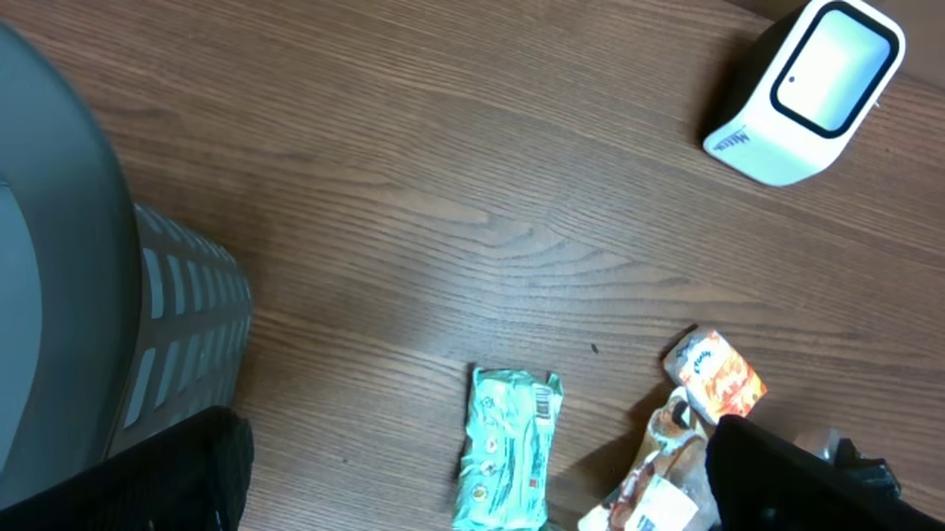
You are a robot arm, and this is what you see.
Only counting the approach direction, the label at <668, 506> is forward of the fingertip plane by 17.4cm.
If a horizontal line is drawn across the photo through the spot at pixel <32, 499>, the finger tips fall above it.
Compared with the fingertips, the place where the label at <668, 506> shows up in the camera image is lower.
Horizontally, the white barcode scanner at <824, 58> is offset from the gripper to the right.
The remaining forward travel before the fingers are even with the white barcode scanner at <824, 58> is 32.1cm.
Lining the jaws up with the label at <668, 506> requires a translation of 14.7cm right and 25.0cm down.
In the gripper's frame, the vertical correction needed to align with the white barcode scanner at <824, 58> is 5.6cm up.
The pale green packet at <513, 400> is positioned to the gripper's right.
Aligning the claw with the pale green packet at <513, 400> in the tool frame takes 3.0cm right and 18.2cm down.
